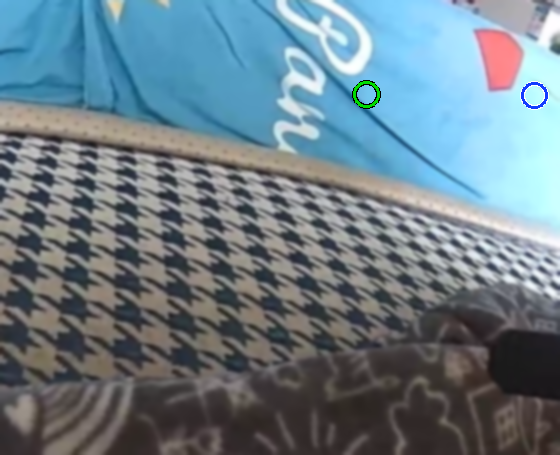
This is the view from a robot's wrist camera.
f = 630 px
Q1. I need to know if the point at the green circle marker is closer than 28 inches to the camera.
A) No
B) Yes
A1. B) Yes

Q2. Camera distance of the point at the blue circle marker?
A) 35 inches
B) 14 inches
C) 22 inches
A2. C) 22 inches

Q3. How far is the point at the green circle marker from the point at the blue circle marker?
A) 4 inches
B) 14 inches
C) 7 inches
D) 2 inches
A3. C) 7 inches

